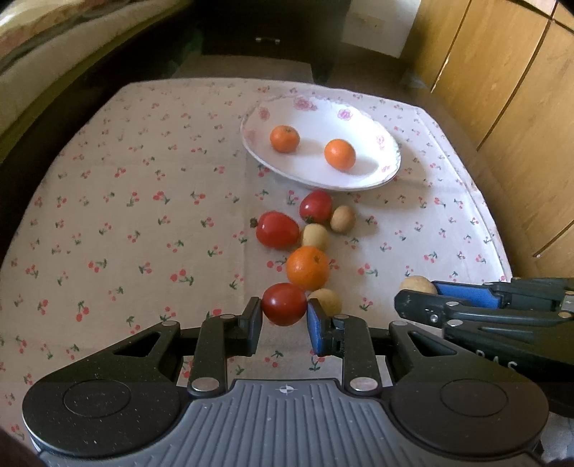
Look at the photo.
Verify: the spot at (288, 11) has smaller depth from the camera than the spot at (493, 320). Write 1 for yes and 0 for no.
0
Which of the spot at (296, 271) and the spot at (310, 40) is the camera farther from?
the spot at (310, 40)
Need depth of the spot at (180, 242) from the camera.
21.6 cm
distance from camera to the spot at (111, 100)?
32.7 cm
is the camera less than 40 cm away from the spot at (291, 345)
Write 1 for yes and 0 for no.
1
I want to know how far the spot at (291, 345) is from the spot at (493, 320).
13.8 cm
